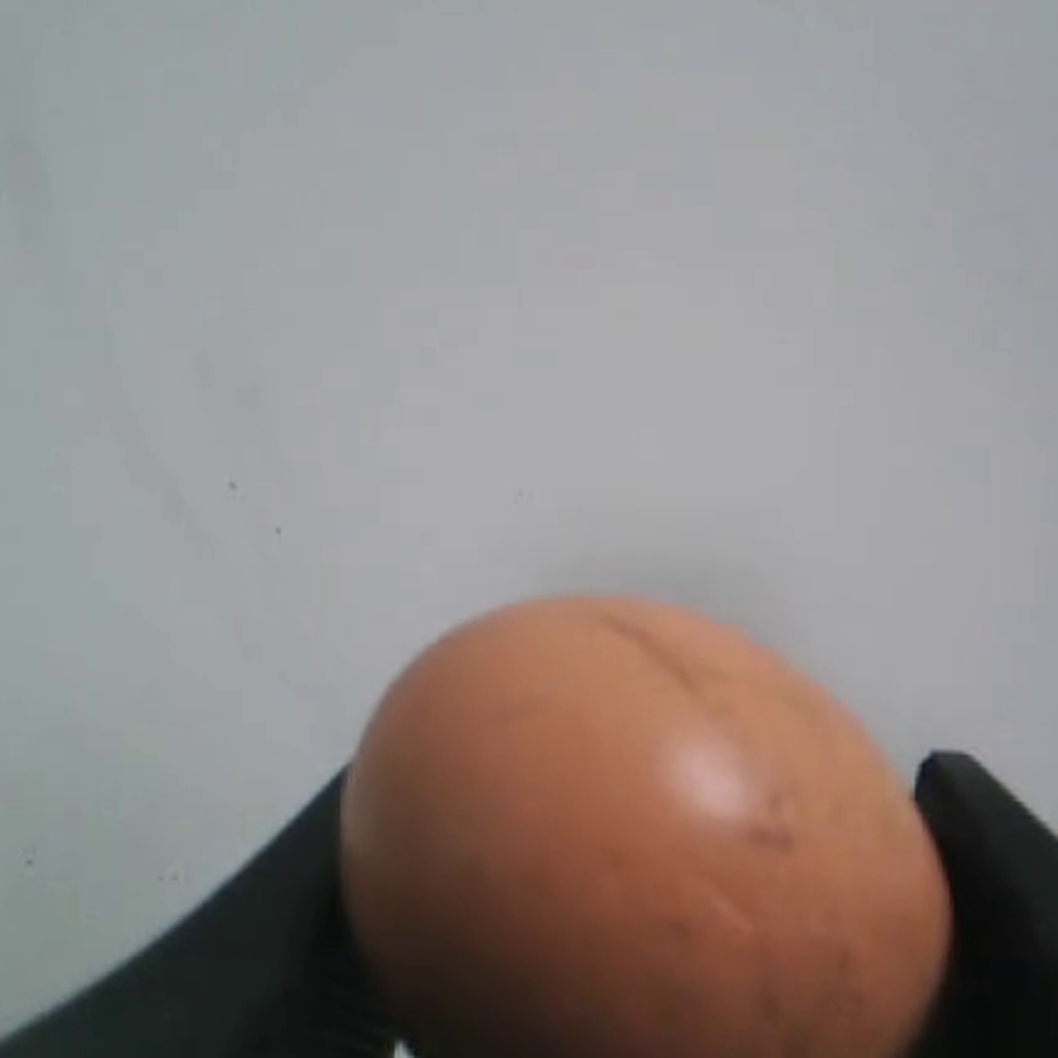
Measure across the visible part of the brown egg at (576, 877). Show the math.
Real span ≈ 4.6 cm
Opposite edges: (344, 877), (943, 877)
Apparent span = 943 − 344 = 599 px
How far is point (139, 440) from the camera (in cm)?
36.8
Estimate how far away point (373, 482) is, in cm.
36.1
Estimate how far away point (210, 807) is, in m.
0.372
